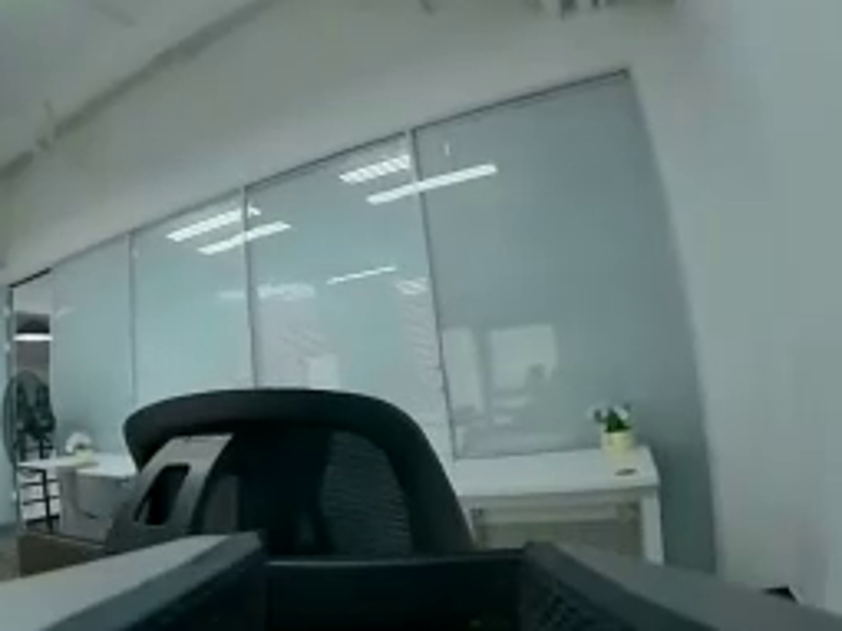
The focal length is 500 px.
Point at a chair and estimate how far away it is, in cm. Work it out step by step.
Location: (308, 467)
Opposite edges: (137, 472), (444, 472)
Size in pixels = 444 - 137 = 307 px
Actual size ≈ 22.5 cm
Distance from the camera = focal length · actual size / size in pixels = 500 · 22.5 / 307 = 36.6 cm
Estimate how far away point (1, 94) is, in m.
2.85
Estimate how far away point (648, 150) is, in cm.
191.7
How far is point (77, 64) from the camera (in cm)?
279.5
